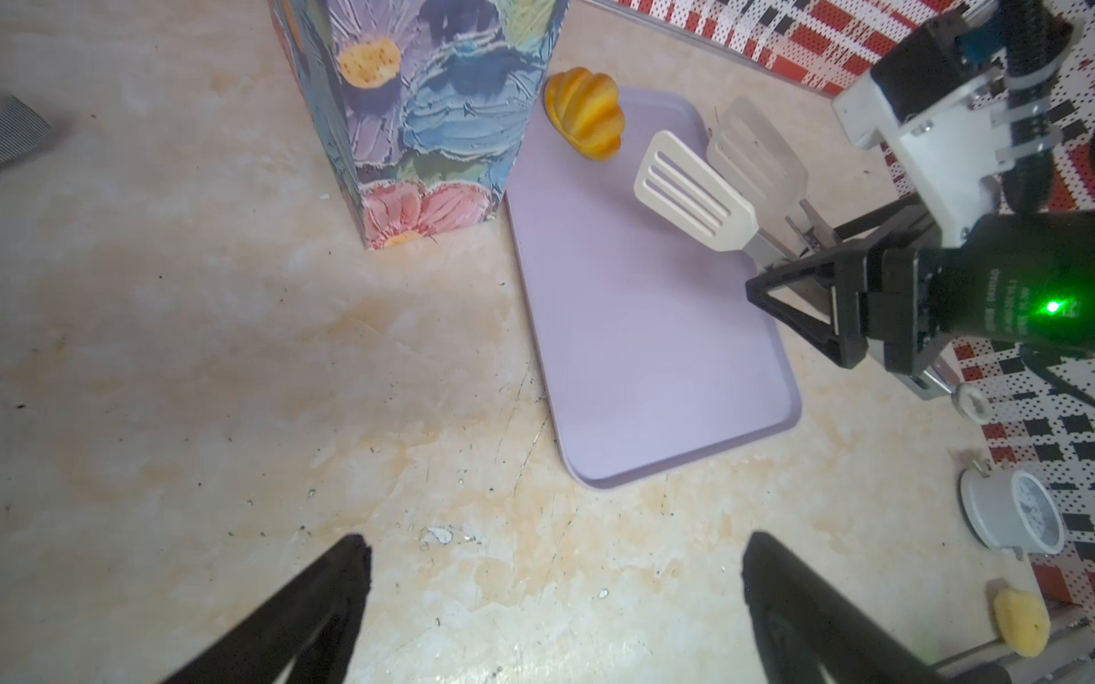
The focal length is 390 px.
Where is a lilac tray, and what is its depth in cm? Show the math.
Location: (663, 359)
Edges: (596, 162), (692, 460)
Size in pixels = sqrt((692 - 596)**2 + (460 - 162)**2) = 313 px
True size ~ 28.6 cm
Depth = focal length * true size / size in pixels = 390 * 28.6 / 313 = 35.6 cm
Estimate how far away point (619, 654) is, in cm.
27.4
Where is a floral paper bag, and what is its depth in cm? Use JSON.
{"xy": [420, 77], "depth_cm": 18.6}
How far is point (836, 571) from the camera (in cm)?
36.0
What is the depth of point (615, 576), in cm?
28.8
